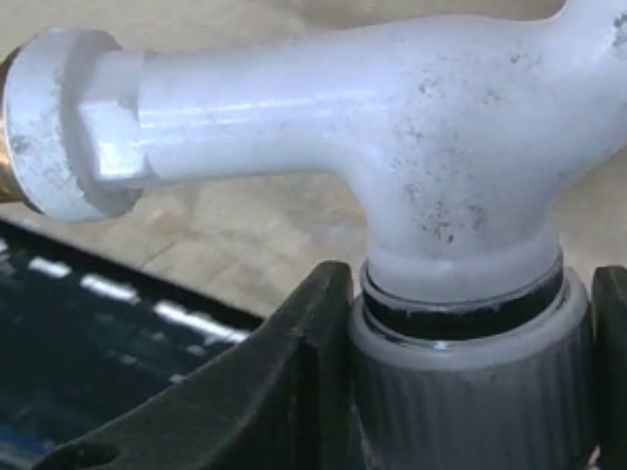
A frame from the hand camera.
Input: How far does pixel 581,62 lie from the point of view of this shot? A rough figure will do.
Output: About 4 inches.
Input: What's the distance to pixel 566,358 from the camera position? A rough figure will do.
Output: About 5 inches.
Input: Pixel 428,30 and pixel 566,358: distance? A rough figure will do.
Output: About 2 inches.
